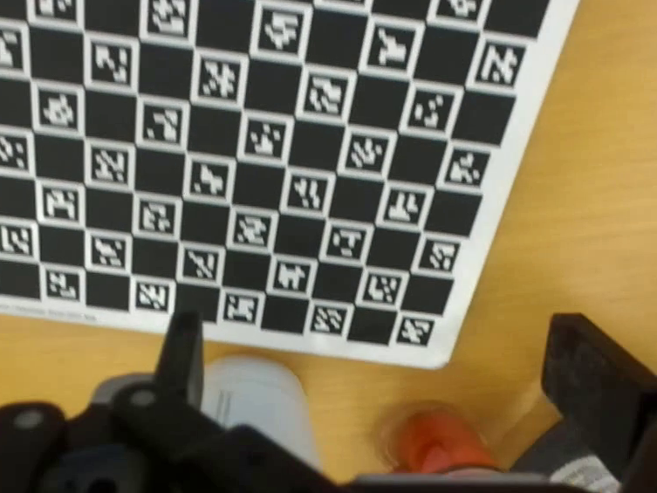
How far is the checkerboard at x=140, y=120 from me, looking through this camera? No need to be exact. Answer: Around 24 cm.
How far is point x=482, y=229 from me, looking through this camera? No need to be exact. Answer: Around 27 cm.
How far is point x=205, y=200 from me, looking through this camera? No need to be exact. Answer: Around 26 cm.
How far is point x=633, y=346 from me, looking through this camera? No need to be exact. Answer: Around 32 cm.
